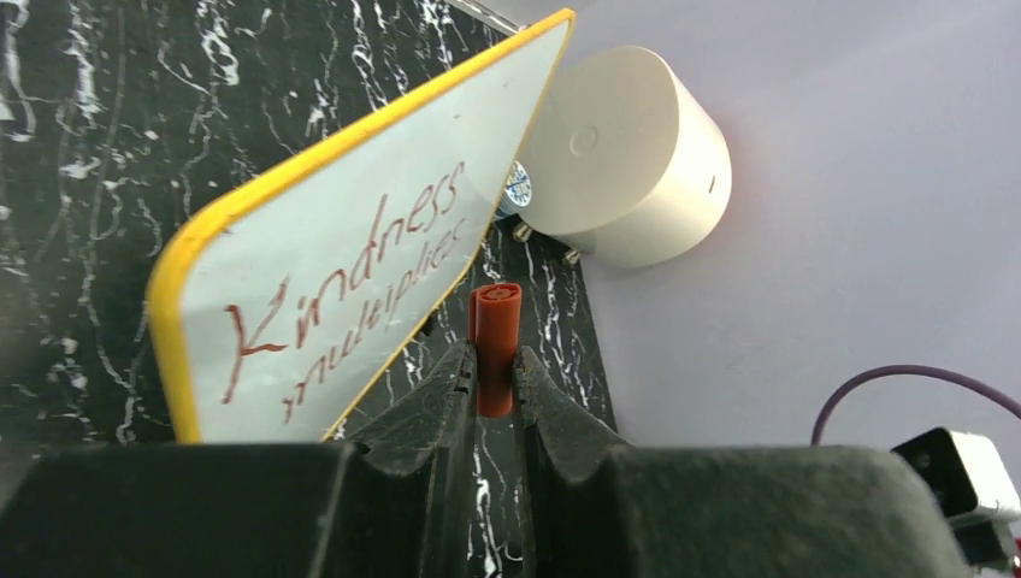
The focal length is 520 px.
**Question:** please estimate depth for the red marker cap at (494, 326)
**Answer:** It's 13.1 centimetres away.

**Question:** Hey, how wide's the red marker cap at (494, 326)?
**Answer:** It measures about 1.1 centimetres.

